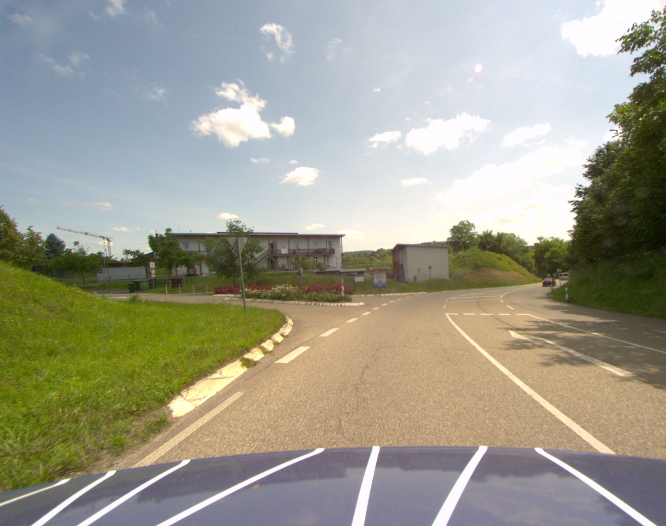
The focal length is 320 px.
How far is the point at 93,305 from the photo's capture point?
10.7m

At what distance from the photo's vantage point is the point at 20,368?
556 cm

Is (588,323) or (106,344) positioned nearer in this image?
(106,344)

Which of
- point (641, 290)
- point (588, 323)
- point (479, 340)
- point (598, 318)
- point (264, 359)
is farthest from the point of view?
point (641, 290)

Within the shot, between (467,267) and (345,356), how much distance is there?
55259 mm

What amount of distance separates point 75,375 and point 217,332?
461 cm

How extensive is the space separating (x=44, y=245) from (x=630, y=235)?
43.6 m

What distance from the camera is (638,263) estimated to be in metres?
15.6

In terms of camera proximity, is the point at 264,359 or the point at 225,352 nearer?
the point at 225,352

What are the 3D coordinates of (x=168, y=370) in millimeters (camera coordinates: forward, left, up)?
(5259, 2510, -1713)

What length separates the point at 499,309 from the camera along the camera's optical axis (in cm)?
1684

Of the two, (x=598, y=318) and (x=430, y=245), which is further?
(x=430, y=245)

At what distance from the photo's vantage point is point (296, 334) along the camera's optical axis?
10157mm

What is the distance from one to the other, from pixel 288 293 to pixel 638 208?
21.6m

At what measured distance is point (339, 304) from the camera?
2086 centimetres

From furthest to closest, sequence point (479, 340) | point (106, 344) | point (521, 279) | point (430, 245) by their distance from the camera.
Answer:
point (521, 279) → point (430, 245) → point (479, 340) → point (106, 344)

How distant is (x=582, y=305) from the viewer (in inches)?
718

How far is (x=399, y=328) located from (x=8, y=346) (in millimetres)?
8701

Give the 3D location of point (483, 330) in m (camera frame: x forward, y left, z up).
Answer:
(9.45, -4.90, -2.17)

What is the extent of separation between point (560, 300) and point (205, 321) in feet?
81.6

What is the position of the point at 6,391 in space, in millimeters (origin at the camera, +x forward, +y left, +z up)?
(4767, 4289, -1747)

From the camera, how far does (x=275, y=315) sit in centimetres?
1386

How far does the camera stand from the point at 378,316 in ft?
48.7
